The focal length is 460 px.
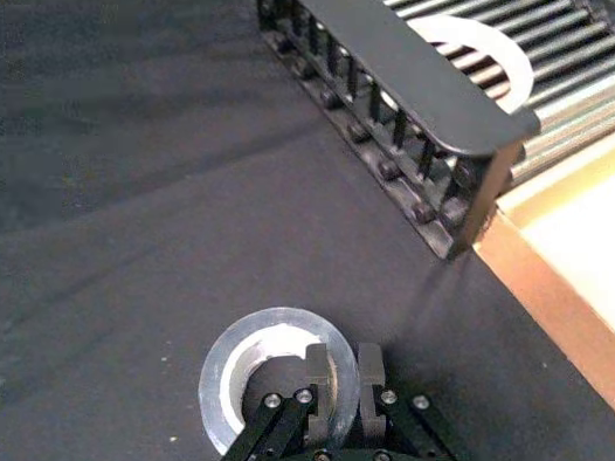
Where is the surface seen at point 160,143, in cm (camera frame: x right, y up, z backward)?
(-8.7, 5.2, -27.5)

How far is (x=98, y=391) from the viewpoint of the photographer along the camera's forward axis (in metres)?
0.200

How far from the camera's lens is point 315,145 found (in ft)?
0.875

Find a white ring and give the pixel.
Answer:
[490, 47]

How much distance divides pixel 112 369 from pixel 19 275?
7.5cm

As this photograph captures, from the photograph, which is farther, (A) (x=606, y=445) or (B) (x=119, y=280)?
(B) (x=119, y=280)

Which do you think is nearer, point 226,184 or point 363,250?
point 363,250

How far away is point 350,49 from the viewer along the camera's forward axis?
17.9 cm

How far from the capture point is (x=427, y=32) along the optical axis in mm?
298

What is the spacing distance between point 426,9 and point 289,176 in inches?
6.86

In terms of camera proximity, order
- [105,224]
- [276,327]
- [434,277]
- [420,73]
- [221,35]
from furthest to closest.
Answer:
[221,35] > [105,224] > [434,277] > [276,327] > [420,73]

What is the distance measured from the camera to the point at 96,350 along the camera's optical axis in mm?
210

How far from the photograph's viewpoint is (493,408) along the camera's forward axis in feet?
0.608

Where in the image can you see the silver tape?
[256, 366]

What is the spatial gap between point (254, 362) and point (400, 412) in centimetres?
6.9

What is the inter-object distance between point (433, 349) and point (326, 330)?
0.050m

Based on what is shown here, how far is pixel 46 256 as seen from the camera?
0.778ft

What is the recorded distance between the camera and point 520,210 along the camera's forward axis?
0.202 meters

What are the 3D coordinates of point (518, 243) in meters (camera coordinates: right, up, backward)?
(0.091, -0.006, -0.193)
